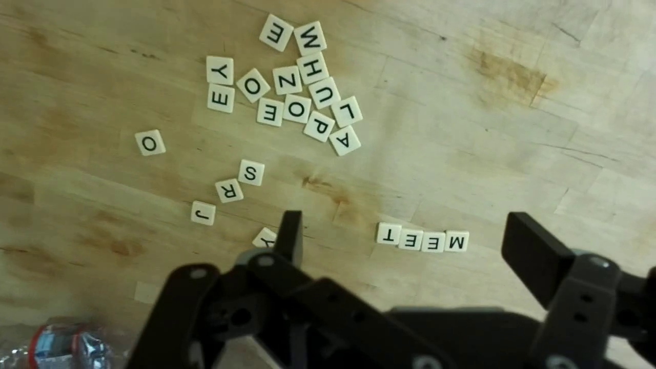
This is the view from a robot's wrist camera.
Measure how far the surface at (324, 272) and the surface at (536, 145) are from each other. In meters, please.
0.200
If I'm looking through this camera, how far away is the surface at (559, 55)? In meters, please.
0.258
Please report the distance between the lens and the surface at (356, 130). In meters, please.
0.283
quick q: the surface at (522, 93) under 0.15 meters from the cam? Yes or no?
No.
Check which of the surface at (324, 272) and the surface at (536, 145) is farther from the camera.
surface at (324, 272)
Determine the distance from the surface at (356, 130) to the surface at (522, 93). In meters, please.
0.121
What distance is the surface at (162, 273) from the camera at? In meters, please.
0.342
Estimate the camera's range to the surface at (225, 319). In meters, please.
0.112
